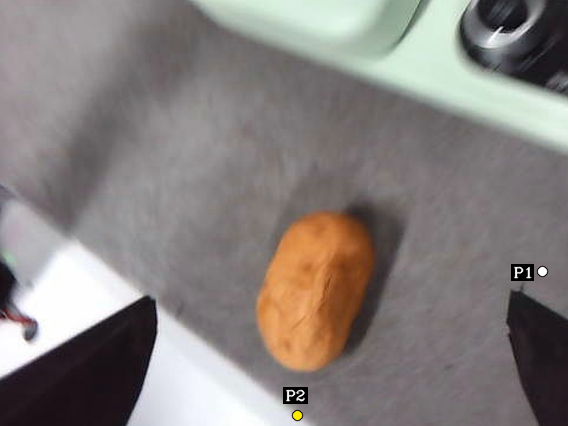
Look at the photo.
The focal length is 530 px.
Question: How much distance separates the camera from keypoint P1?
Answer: 27.3 centimetres or so.

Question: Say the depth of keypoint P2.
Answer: Its depth is about 33.4 centimetres.

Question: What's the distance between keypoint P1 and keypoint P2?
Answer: They're about 16.8 centimetres apart.

